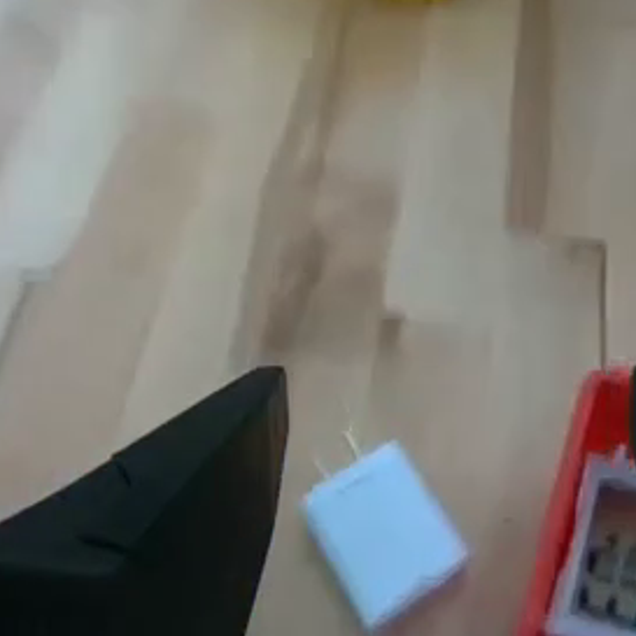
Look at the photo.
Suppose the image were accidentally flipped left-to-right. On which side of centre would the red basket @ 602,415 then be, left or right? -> left
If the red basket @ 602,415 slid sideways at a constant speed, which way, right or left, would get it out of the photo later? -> left
